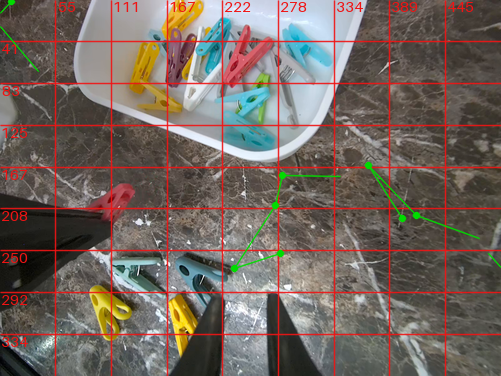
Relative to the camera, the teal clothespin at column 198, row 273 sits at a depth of 0.204 metres.
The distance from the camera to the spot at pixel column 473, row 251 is 0.173 metres.
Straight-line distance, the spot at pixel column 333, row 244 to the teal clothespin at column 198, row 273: 0.129 metres.
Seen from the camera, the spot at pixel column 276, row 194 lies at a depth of 0.211 metres.
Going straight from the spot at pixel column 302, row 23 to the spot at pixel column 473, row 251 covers 0.241 metres.
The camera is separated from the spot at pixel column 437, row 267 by 0.177 metres.
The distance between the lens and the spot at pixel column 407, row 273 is 0.181 metres.
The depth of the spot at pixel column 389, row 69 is 0.197 metres.
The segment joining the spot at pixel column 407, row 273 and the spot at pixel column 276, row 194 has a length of 0.125 metres.
